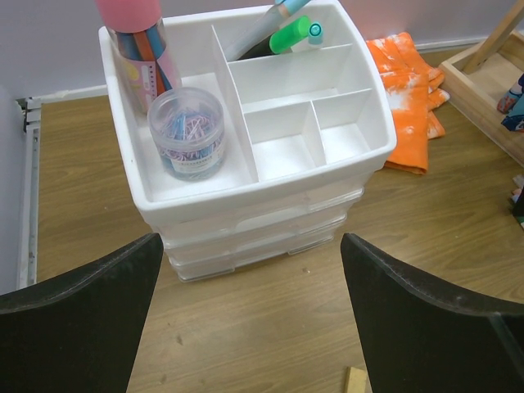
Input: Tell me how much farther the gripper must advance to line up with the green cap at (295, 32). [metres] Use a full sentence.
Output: Looking down the gripper's axis, the fingertips are behind the green cap at (295, 32) by 0.198 m.
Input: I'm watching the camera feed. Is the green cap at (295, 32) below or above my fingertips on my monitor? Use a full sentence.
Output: The green cap at (295, 32) appears above the fingertips in the camera image.
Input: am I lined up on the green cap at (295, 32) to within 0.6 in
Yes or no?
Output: No.
